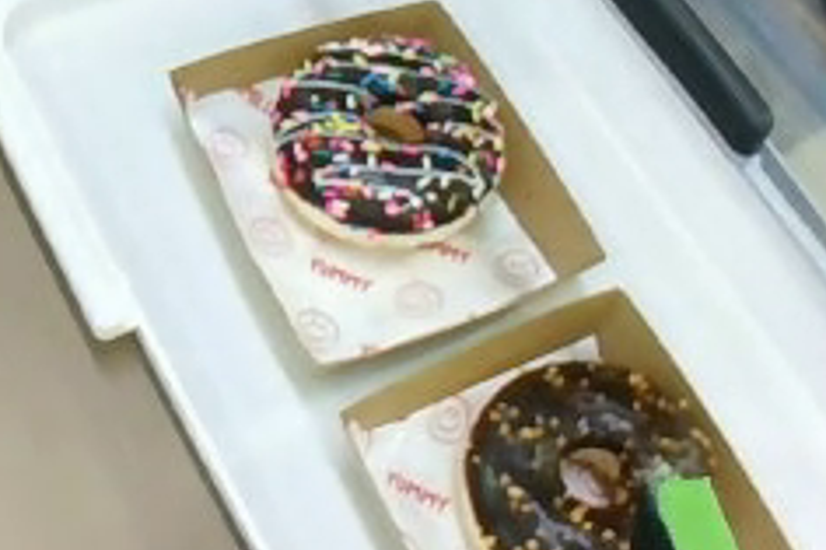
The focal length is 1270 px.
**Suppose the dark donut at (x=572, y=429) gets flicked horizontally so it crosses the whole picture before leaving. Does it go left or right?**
left

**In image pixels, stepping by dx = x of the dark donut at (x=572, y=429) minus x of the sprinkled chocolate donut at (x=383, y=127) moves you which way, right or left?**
right

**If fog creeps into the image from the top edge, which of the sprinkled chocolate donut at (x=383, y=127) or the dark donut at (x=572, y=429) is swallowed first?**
the sprinkled chocolate donut

